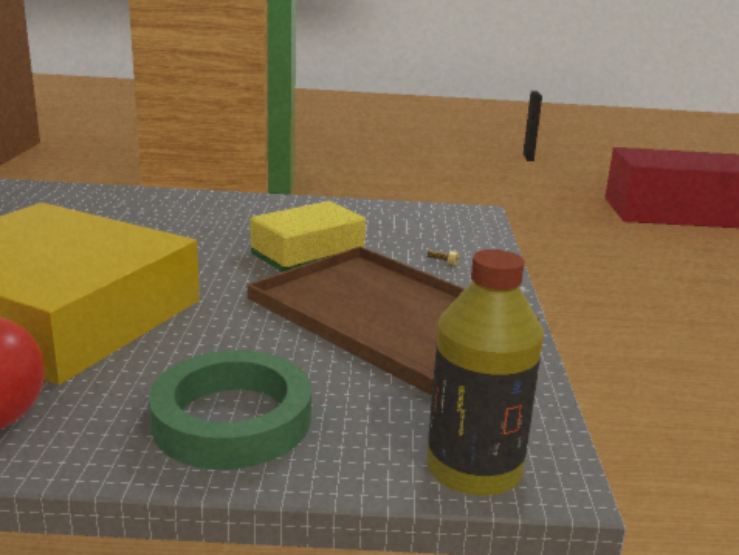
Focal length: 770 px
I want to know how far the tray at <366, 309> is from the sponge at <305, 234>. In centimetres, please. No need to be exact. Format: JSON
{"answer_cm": 12}

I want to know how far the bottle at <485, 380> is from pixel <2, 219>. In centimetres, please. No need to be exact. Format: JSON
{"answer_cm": 49}

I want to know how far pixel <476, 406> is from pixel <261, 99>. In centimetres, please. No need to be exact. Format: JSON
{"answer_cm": 208}

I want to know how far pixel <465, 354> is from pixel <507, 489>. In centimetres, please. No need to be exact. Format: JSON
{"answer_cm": 10}

